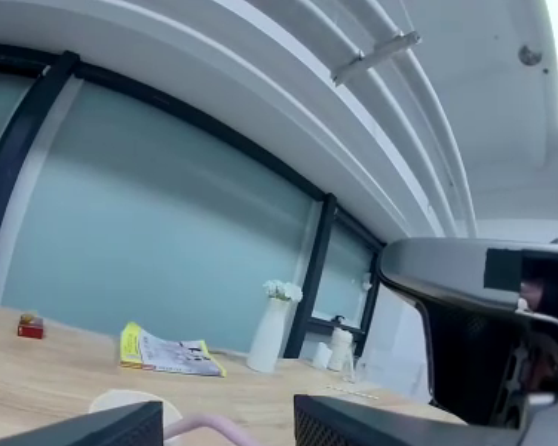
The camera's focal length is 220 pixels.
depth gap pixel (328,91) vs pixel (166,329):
26.0 centimeters
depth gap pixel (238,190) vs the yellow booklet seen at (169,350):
74.9 centimeters
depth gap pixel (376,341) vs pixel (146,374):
143.6 centimeters
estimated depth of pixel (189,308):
93.3 centimeters
